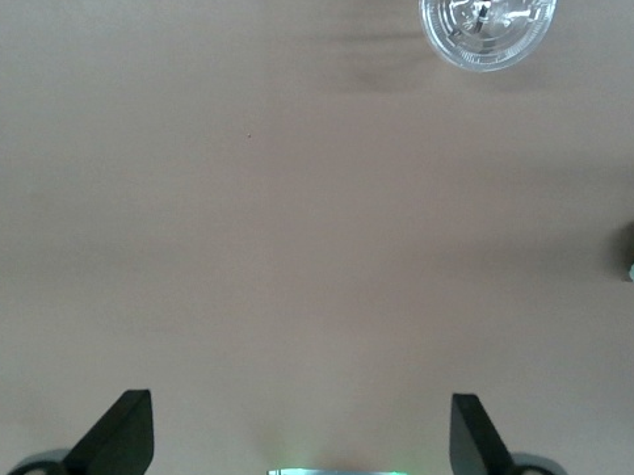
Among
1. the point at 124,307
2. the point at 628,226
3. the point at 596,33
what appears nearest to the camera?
the point at 596,33

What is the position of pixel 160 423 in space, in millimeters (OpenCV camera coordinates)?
(-212, 252, 706)

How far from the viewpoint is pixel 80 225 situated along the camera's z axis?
60.8cm

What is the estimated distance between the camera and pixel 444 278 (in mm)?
597

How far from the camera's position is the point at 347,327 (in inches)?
24.81

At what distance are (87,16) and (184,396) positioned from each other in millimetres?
472

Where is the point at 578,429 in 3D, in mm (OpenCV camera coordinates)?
(346, 255, 660)

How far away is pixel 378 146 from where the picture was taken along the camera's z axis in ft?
1.795

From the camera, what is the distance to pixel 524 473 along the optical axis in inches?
4.18

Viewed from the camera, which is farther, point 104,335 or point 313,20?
point 104,335

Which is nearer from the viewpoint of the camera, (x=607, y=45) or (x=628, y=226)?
(x=607, y=45)

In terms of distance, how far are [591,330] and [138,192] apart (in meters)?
0.564

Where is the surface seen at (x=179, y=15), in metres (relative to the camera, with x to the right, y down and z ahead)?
(-0.140, -0.227, 0.515)

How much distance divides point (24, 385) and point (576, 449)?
74.6cm

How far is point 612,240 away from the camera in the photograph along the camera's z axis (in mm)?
564

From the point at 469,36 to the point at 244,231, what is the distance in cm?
33.0

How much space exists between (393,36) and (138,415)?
1.510 ft

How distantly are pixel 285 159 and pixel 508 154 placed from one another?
243 millimetres

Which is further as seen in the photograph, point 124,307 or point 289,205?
point 124,307

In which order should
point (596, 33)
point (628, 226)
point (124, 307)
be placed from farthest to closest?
point (124, 307), point (628, 226), point (596, 33)

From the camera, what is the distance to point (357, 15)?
1.645 feet

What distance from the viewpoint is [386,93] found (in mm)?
527

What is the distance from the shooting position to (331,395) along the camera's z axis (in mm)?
668
